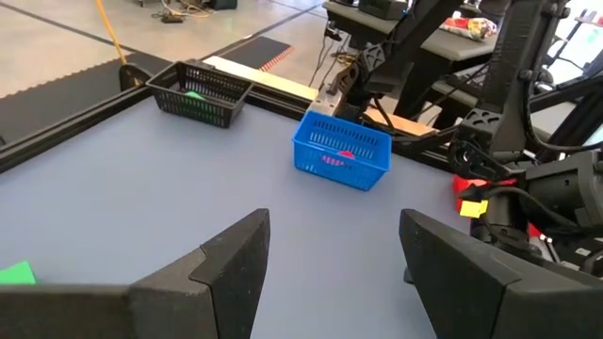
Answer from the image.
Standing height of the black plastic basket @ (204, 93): 0.05 m.
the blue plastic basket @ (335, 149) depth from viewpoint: 0.56 m.
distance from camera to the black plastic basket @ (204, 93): 0.60 m.
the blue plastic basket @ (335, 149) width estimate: 0.15 m.
